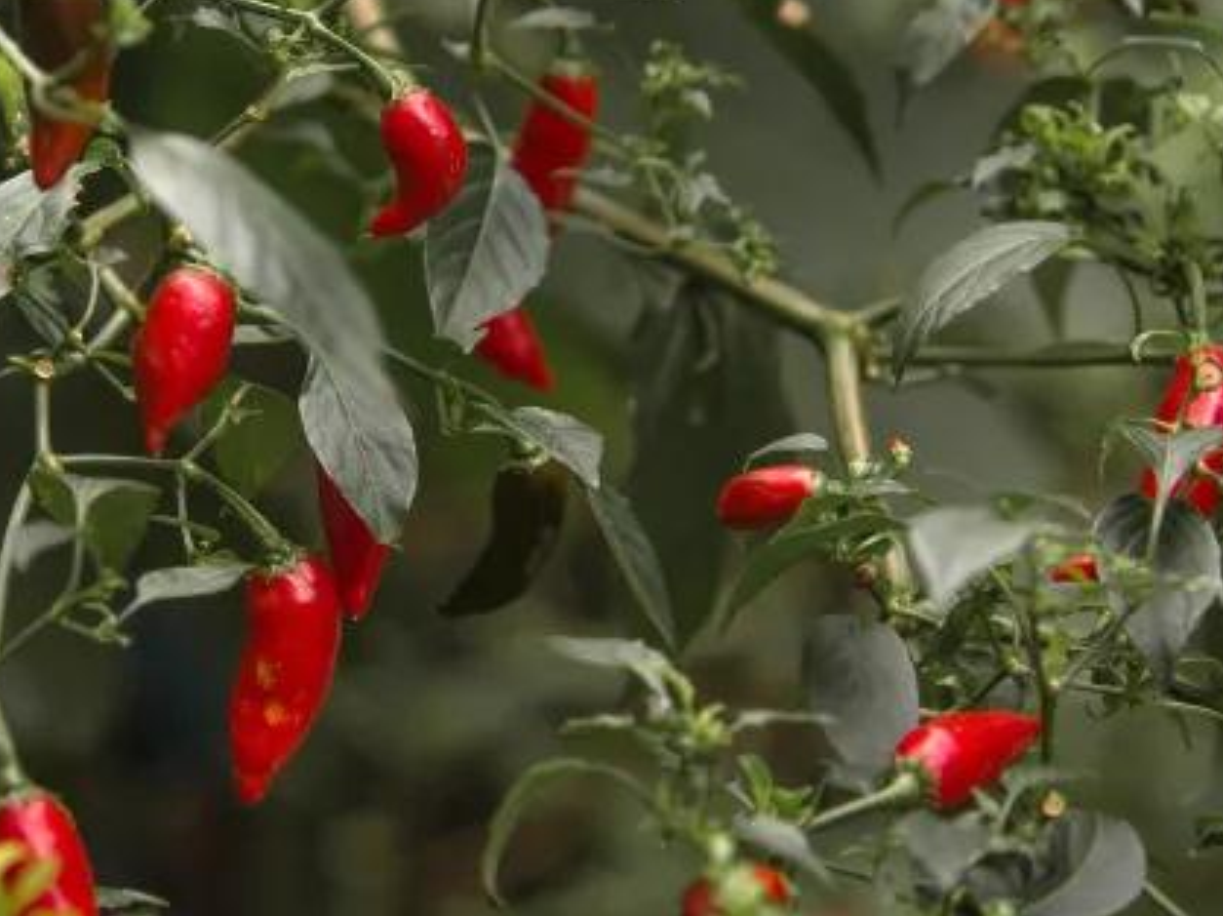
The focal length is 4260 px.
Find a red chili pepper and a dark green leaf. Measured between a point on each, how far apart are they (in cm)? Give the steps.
Red chili pepper: pixel (282, 671), depth ≈ 62.7 cm
Dark green leaf: pixel (484, 250), depth ≈ 64.4 cm
Gap across the image ≈ 6.9 cm
Depth gap = 64.4 − 62.7 = 1.7 cm
Distance = √(gap across the image² + depth gap²) = √(6.9² + 1.7²) = 7.1 cm
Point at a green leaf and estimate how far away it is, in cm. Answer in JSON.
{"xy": [305, 308], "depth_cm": 49.8}
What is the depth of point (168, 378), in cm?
59.0
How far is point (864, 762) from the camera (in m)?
0.591
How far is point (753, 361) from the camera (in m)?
0.780
